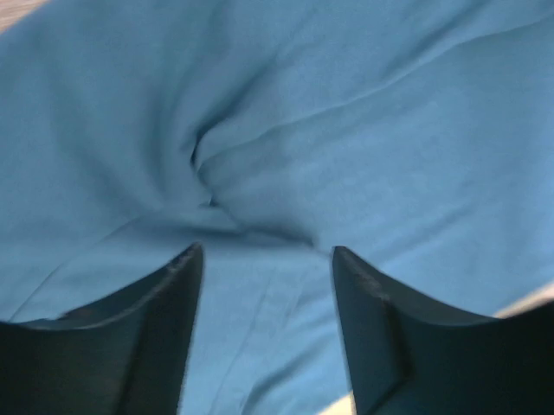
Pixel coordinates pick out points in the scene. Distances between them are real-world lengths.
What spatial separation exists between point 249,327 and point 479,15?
0.266 meters

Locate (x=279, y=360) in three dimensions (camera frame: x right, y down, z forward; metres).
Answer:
(0.001, 0.122, 0.273)

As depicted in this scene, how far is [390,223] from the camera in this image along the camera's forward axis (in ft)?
0.838

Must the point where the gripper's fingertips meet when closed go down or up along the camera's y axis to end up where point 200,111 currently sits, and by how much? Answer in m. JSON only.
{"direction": "up", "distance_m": 0.075}

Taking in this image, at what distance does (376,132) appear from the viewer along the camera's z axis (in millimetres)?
228

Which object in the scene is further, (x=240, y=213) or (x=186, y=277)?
(x=240, y=213)

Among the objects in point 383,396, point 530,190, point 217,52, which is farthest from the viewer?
point 530,190

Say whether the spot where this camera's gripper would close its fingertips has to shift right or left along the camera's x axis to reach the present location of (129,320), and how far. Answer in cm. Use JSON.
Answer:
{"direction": "left", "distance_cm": 2.7}

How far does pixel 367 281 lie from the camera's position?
0.328 ft

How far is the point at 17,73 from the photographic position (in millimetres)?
169

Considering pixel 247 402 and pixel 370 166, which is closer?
pixel 370 166

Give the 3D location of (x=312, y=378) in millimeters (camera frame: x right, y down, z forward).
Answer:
(29, 144, 289)

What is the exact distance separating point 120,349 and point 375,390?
6.3 cm

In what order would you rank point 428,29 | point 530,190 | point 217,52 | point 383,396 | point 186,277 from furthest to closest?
1. point 530,190
2. point 428,29
3. point 217,52
4. point 186,277
5. point 383,396

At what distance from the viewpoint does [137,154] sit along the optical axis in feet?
0.641

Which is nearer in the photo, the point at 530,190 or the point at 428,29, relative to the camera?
the point at 428,29

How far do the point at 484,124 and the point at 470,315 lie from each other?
0.224m

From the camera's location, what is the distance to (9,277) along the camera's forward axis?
201 mm

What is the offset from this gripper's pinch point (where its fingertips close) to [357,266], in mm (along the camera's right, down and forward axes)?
(30, 1, -36)

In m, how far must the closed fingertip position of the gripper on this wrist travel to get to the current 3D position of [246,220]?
0.079

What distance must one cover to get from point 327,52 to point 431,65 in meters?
0.074

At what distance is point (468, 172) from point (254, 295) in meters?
0.187

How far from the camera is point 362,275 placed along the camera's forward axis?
10.5 cm

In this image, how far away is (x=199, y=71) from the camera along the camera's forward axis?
0.621ft

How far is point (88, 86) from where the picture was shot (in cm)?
17.8

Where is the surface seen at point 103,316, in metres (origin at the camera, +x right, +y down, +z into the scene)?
(-0.037, 0.023, 0.072)

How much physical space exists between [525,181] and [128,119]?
0.300m
